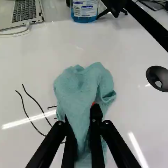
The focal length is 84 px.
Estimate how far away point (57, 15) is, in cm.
37.5
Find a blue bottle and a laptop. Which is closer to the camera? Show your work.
Blue bottle: at (84, 12), depth: about 31.6 cm
Laptop: at (26, 11), depth: about 36.2 cm
Depths: 31.6 < 36.2
Answer: blue bottle
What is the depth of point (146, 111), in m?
0.21
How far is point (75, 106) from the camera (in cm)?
11.7
